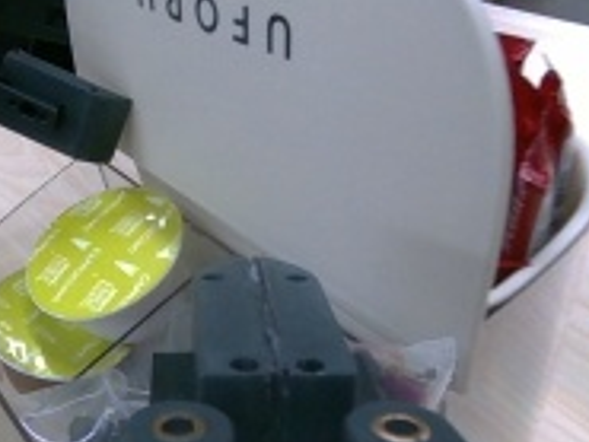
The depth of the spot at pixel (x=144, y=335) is 8.2 inches.
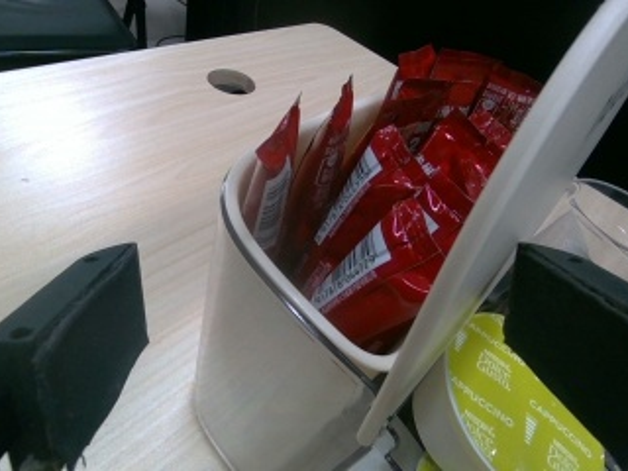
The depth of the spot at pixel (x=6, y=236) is 9.2 inches.
